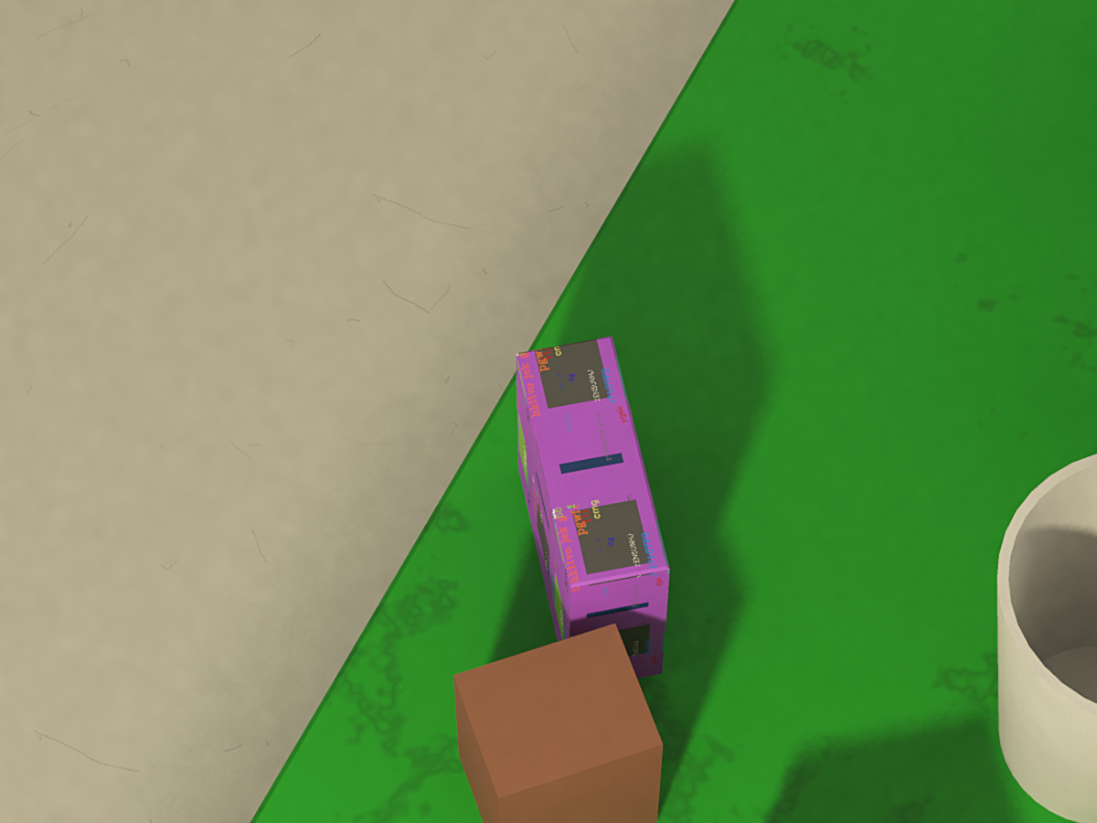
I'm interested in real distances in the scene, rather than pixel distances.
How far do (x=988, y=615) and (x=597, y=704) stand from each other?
5.69 inches

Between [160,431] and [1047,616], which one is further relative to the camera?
[160,431]

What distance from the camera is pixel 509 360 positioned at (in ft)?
6.132

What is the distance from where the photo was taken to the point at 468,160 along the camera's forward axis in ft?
6.344

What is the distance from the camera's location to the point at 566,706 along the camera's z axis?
0.916 metres

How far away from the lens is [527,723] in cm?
91.3

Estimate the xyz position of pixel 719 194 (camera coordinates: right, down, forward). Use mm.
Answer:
(56, -71, 1066)

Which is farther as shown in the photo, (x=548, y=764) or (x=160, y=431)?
(x=160, y=431)

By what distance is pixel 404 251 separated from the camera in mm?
1904

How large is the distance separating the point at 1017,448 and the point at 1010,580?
12.6 cm

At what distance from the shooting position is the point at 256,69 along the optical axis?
1965 mm

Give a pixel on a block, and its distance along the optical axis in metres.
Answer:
(559, 735), 0.911 metres

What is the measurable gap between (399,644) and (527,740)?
0.297ft

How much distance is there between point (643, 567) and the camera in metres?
0.919

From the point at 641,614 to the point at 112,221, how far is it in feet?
3.362

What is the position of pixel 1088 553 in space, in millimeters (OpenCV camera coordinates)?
(155, 41, 941)

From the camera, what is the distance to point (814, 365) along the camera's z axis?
1035 millimetres

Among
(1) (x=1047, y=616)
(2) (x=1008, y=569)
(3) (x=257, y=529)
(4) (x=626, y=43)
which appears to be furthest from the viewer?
(4) (x=626, y=43)
